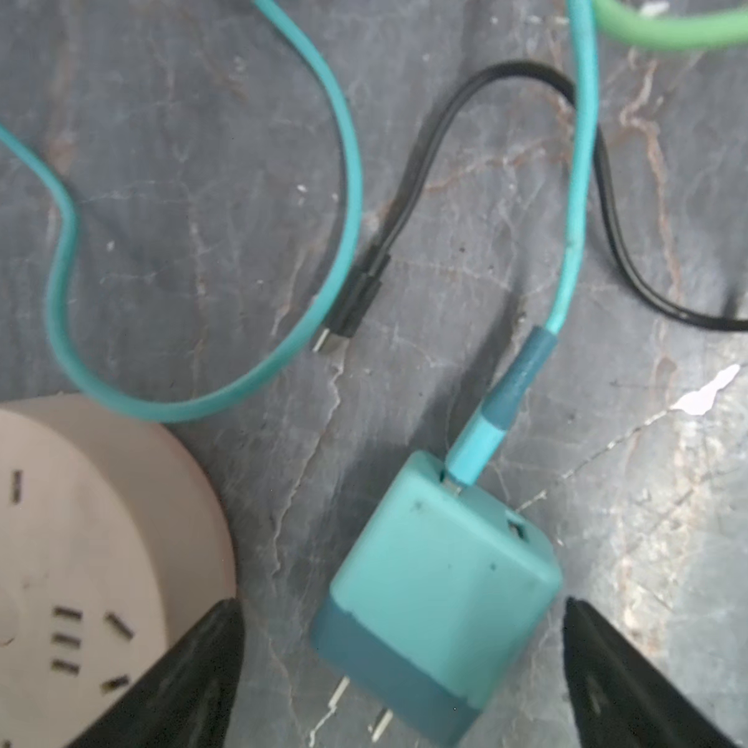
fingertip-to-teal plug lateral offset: 0.8 centimetres to the right
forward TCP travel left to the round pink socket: 1.1 centimetres
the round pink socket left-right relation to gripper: left
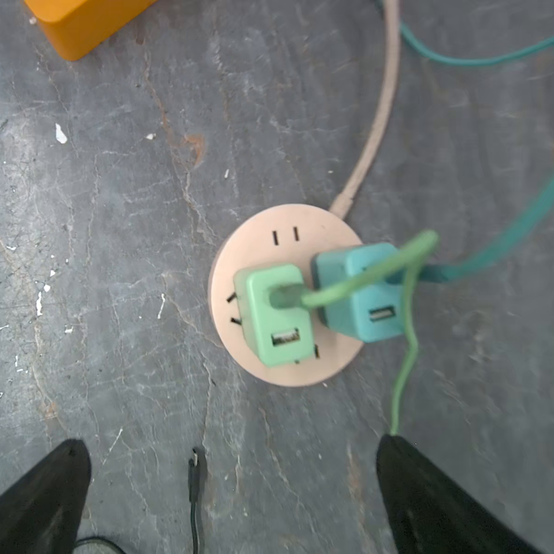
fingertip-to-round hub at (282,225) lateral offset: 3.2 centimetres to the right
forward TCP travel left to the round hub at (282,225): 11.1 centimetres
